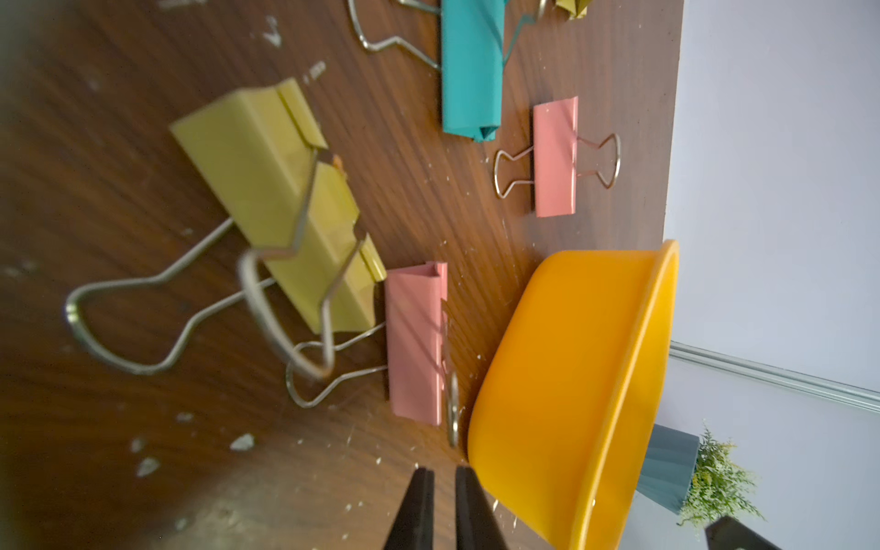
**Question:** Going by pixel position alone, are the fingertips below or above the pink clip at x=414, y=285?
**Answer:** Below

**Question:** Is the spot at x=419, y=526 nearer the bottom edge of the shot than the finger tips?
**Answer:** Yes

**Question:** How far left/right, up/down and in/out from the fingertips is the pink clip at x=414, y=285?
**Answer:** Left: 0.9 cm, then up: 4.5 cm, then forward: 2.9 cm

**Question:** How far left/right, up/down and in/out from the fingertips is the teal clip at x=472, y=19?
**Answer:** Right: 1.0 cm, then up: 11.7 cm, then forward: 6.4 cm

